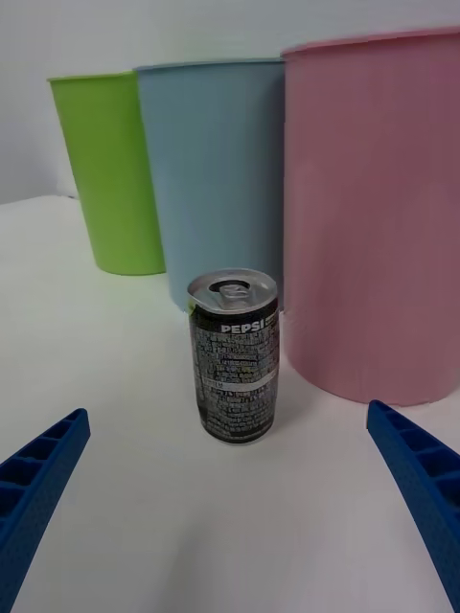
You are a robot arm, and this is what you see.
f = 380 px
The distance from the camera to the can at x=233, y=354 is 214 millimetres.
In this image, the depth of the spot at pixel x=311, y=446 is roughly 244 millimetres.
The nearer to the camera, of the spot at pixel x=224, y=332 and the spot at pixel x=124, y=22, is the spot at pixel x=224, y=332.
